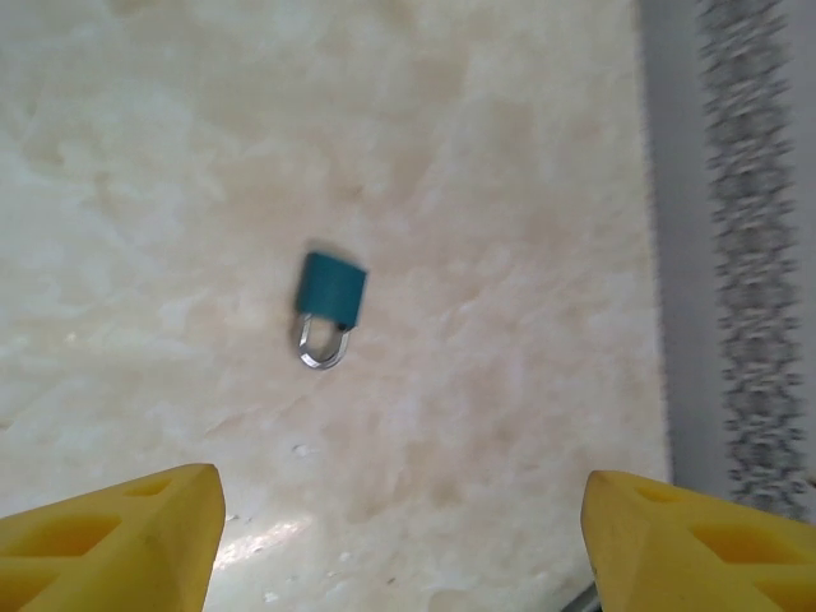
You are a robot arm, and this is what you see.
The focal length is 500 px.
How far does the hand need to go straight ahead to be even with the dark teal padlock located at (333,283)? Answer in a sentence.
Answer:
Measured along the approach axis, the fingertips are short of the dark teal padlock located at (333,283) by 18.7 centimeters.
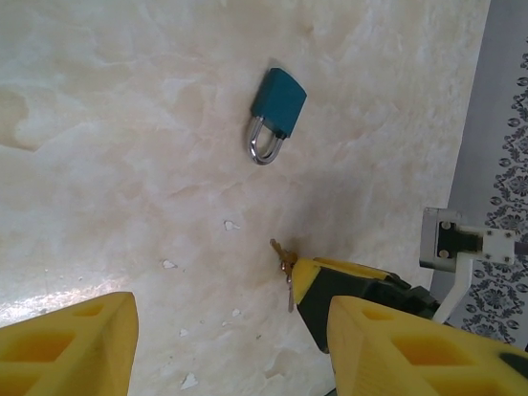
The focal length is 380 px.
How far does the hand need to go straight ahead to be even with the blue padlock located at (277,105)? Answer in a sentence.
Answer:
Measured along the approach axis, the fingertips are short of the blue padlock located at (277,105) by 17.9 centimeters.
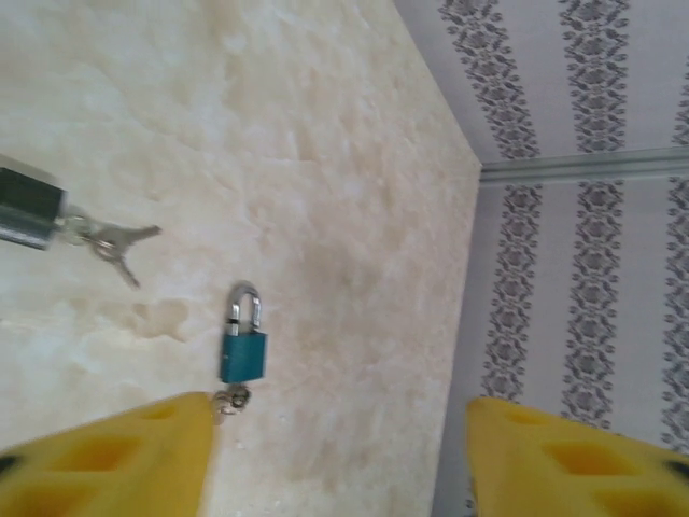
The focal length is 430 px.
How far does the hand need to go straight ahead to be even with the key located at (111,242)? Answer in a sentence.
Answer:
Measured along the approach axis, the fingertips are short of the key located at (111,242) by 15.0 centimeters.
